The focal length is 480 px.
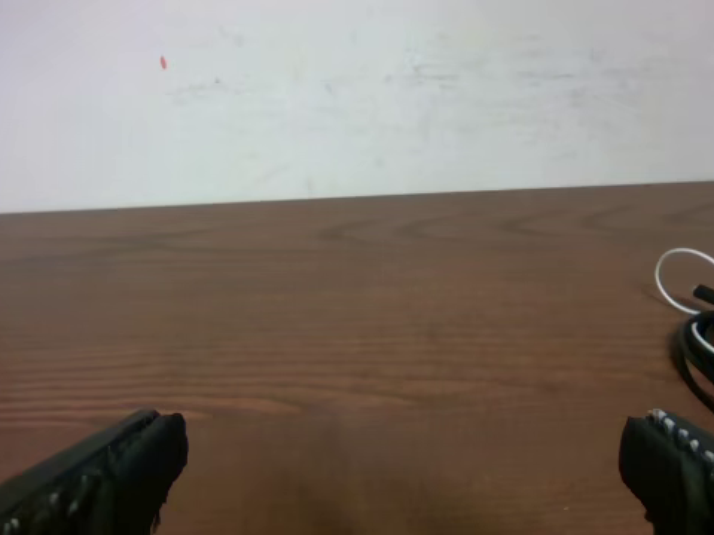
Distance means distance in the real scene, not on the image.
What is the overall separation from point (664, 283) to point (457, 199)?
25.5 cm

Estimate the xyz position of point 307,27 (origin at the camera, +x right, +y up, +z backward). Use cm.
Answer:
(-5.2, 25.8, -52.6)

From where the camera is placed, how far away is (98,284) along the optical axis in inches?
18.88

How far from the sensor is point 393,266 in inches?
18.39

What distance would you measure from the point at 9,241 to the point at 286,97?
345 mm

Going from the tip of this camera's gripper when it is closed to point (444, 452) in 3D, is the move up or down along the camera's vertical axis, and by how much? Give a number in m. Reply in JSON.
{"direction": "down", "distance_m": 0.077}

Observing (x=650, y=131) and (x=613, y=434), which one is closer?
(x=613, y=434)

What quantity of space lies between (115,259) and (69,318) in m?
0.102

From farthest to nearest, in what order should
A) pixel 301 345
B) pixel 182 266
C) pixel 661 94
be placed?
pixel 661 94, pixel 182 266, pixel 301 345

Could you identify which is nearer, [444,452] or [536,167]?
[444,452]

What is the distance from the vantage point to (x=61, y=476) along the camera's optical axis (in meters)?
0.071

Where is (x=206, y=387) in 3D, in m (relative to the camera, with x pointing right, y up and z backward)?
(-0.104, -0.083, -0.348)

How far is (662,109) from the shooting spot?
0.554 m

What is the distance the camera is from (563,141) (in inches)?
22.72

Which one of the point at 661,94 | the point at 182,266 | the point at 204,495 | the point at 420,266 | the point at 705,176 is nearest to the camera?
the point at 204,495

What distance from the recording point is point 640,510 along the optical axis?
0.241 meters

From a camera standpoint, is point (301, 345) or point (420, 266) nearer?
point (301, 345)

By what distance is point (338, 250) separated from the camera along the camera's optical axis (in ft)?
1.652

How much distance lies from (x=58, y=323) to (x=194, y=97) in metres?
0.283

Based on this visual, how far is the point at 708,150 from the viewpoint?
22.78 inches

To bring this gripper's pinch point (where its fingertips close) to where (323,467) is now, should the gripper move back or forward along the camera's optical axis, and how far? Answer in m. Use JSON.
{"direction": "forward", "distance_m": 0.189}

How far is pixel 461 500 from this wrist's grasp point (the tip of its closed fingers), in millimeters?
194

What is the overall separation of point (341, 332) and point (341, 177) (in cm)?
27.0

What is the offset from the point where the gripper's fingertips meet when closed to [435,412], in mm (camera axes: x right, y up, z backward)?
(42, -60, -216)

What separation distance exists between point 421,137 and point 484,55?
115 mm

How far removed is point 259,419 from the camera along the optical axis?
31.8cm

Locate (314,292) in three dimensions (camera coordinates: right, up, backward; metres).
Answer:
(-0.037, -0.022, -0.442)
